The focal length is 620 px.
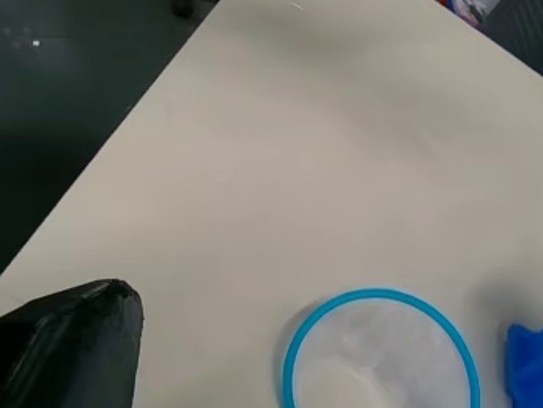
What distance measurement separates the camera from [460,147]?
0.447 meters

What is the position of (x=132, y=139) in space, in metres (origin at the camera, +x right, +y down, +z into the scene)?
(-0.066, -0.031, 0.303)

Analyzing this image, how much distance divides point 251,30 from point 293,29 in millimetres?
41

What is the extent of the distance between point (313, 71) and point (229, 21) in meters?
0.064

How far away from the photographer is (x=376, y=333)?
27.7 cm

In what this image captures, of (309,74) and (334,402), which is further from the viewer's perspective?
(309,74)

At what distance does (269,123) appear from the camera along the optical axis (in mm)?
360

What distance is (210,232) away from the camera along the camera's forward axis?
28.2 cm

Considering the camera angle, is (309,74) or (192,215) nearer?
(192,215)

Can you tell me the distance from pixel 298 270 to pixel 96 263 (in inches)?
3.53

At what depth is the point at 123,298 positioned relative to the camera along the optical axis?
0.093 metres

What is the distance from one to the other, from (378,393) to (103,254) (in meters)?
0.127

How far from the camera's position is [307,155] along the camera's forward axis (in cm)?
35.6

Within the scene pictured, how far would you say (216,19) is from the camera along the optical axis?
1.339 feet

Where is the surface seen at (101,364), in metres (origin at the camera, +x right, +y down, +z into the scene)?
(-0.022, 0.021, 0.081)

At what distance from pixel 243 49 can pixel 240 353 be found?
0.722ft

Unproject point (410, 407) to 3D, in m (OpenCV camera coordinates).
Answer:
(0.059, 0.087, 0.258)

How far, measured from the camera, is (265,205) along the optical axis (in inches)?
12.15

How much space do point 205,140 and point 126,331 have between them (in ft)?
0.779

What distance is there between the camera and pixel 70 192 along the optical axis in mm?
265
